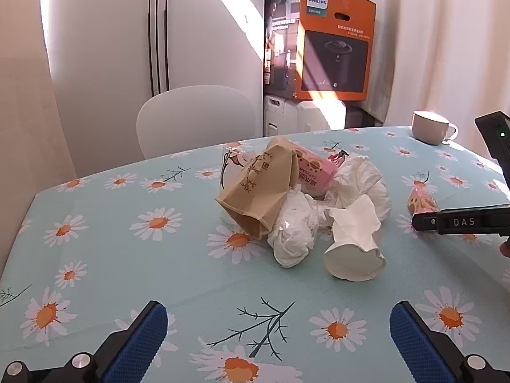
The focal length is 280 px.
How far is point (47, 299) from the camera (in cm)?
18.3
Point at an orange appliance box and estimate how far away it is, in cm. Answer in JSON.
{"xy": [317, 30], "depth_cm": 90.3}
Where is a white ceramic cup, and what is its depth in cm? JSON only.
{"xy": [429, 126], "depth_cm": 56.6}
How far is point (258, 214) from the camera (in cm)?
23.0
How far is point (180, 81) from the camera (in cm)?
100.2
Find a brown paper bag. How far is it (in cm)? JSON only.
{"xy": [253, 199], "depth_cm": 24.5}
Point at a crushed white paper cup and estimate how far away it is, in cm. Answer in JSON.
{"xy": [355, 257], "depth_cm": 20.3}
